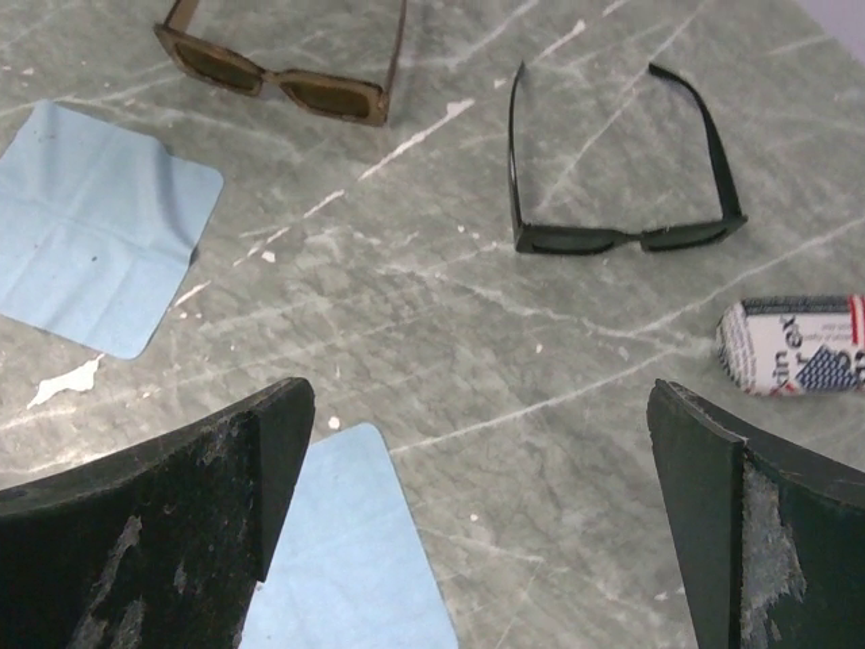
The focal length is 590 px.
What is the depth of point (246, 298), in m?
0.36
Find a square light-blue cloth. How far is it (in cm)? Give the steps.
Position in the image: (62, 249)
Endpoints: (29, 324), (113, 126)
Size in pixels = √((113 - 29)² + (324 - 126)²) = 215 px
Physical size ≈ 13.5 cm
Distance from the camera = focal length · physical size / size in pixels = 590 · 13.5 / 215 = 37.0 cm
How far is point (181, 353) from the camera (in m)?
0.34
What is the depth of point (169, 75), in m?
0.39
